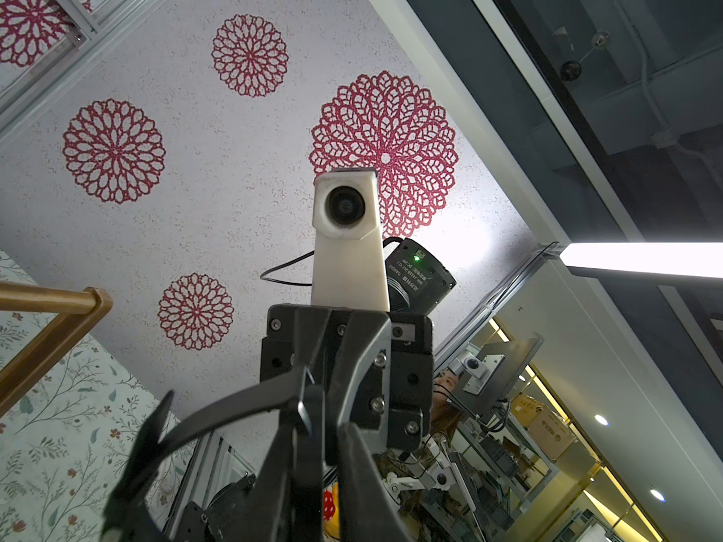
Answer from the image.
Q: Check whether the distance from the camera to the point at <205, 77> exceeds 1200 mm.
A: no
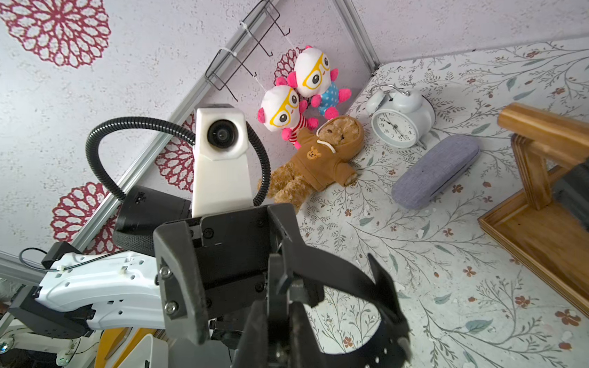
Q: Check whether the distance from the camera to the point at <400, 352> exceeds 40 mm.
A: yes
